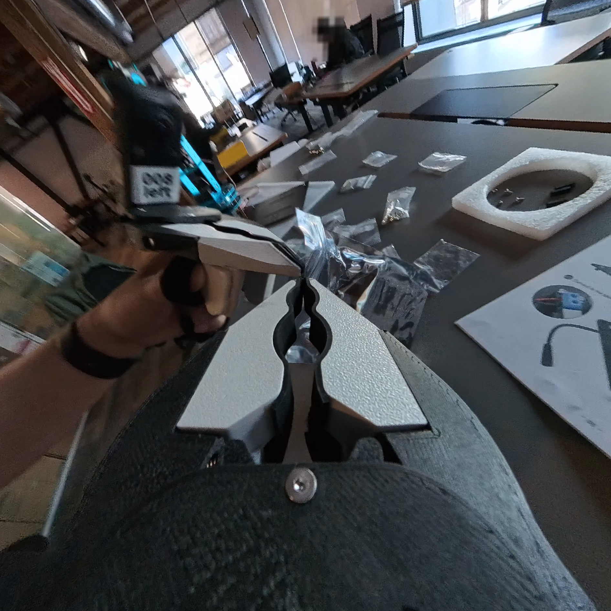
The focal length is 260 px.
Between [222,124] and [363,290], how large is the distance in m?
5.380

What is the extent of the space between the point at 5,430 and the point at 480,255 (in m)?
0.482

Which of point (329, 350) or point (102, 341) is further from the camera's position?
point (102, 341)

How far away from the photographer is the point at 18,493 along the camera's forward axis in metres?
1.669

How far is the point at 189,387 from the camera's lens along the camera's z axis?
7.5 centimetres

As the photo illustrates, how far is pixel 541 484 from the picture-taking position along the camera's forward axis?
0.156 metres

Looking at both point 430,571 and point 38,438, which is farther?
point 38,438

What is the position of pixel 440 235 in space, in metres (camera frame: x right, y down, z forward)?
(0.164, -0.085, 0.318)

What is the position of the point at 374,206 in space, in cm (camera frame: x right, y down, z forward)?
(11.3, -16.2, 42.4)

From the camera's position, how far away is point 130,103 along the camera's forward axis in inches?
6.67

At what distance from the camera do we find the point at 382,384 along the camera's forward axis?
0.248 feet

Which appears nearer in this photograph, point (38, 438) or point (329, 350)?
point (329, 350)

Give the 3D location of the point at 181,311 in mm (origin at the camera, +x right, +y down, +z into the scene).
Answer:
(-101, 5, 214)

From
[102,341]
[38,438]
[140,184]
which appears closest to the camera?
[140,184]

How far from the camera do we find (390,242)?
350 millimetres

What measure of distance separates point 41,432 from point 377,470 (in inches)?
13.41

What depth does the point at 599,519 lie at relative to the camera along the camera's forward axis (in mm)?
139

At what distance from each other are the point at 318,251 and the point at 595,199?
28.2 centimetres

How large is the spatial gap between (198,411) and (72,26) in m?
6.534

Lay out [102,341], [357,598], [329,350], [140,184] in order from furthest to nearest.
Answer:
[102,341]
[140,184]
[329,350]
[357,598]

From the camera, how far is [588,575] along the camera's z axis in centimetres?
13.0

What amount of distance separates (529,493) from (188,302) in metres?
0.249

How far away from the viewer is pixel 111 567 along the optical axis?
0.041m
